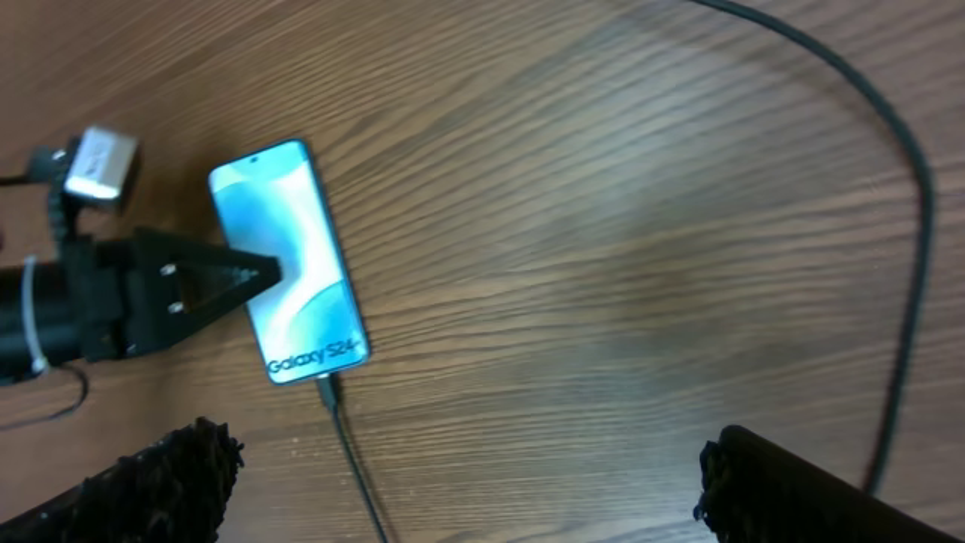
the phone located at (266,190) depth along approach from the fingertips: 25.6 cm
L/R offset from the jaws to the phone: left 14.8 cm
